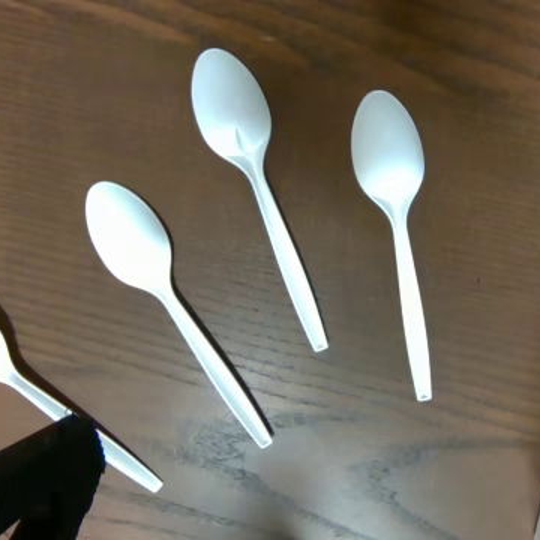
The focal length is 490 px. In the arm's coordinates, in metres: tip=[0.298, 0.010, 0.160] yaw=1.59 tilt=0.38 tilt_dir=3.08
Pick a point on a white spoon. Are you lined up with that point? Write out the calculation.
White spoon: at (386, 143)
Going straight down, the gripper lands at: (308, 309)
Offset right in the image: about 0.040 m
Offset up in the image: about 0.089 m
Image right, in the arm's axes = (cos(yaw), sin(yaw)) = (cos(1.59), sin(1.59)) = (-0.019, 1.000)
Image up, in the arm's axes = (-sin(yaw), cos(yaw)) = (-1.000, -0.019)
Move = offset right * image right + offset up * image up = 0.040 * (-0.019, 1.000) + 0.089 * (-1.000, -0.019) = (-0.090, 0.038) m
New position = tip + move = (0.298, 0.010) + (-0.090, 0.038) = (0.208, 0.048) m
Length of the move = sqrt((-0.090)^2 + 0.038^2) = 0.098 m
Lined up (within 0.02 m)? 0.098 >= 0.02, so no
